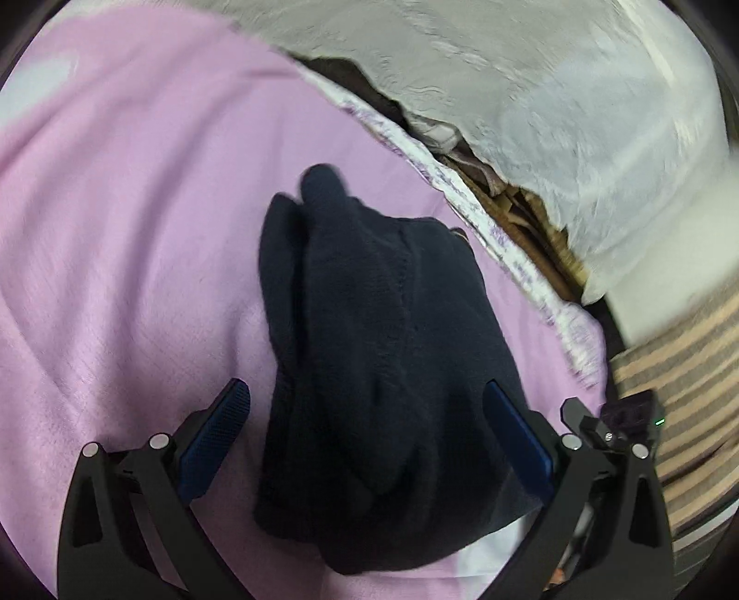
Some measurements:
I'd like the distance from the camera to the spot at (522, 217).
Its depth is about 56 cm.
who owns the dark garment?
Can't tell from the photo who owns it.
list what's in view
A dark piece of clothing, pinkish-purple fabric with a patterned trim, a whitish plastic-like sheet or bag, some striped fabric, and the gripper's two fingers.
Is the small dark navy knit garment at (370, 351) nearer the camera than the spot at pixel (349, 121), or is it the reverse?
The small dark navy knit garment at (370, 351) is the nearer one.
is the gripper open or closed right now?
It's open, with the two fingers spread apart.
